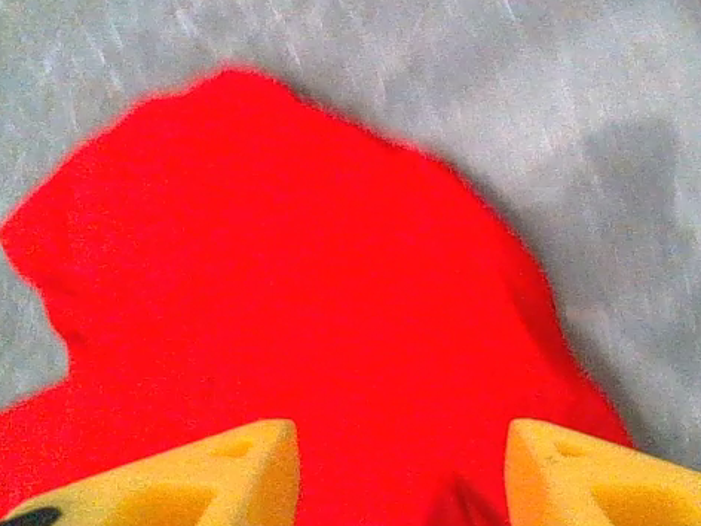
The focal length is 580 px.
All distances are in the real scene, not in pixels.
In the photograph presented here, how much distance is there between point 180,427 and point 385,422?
0.329 ft

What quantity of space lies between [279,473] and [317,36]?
7.07 inches

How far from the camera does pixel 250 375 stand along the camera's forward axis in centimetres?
24.8

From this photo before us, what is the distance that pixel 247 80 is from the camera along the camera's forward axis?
0.744 ft

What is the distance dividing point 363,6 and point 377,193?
0.232ft

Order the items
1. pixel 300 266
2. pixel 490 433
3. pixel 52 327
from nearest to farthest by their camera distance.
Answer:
pixel 490 433
pixel 300 266
pixel 52 327

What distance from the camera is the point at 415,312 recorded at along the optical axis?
0.690 feet

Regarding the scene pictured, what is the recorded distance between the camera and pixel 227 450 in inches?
3.28

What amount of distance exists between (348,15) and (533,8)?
0.069 meters

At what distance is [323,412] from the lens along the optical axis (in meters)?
0.233

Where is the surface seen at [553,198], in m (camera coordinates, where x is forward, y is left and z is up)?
(0.194, -0.070, 0.022)

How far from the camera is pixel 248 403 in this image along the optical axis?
0.249m

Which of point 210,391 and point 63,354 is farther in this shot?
point 63,354

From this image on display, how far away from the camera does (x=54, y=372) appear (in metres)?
0.318

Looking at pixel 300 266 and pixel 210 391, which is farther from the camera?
pixel 210 391

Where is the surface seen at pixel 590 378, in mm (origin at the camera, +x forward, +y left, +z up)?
(199, -84, -40)

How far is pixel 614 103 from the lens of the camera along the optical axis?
0.590 feet

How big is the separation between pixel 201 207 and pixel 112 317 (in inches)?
2.94

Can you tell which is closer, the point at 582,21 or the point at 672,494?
the point at 672,494

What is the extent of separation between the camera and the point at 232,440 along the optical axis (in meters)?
0.086

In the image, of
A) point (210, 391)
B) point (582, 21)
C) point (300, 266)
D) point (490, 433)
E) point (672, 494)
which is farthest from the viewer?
point (210, 391)

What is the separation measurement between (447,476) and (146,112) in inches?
7.51

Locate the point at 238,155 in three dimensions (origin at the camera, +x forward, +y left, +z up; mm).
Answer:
(233, 44, 43)
